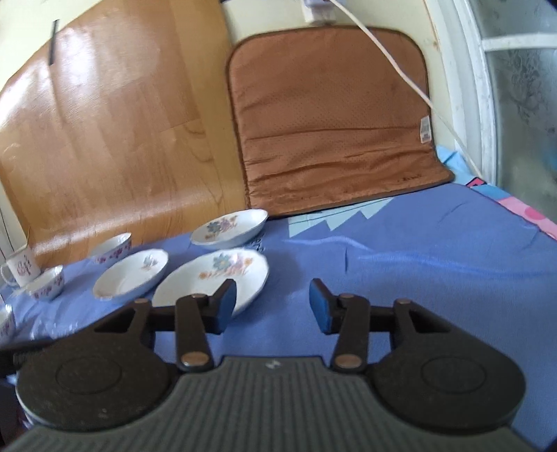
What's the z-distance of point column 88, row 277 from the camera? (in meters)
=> 0.356 m
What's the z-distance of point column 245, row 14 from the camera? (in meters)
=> 0.337 m
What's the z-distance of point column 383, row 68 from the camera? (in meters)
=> 0.356 m
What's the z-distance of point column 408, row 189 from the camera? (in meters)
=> 0.351 m
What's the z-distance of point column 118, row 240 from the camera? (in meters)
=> 0.399 m
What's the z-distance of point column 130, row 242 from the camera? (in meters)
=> 0.381 m
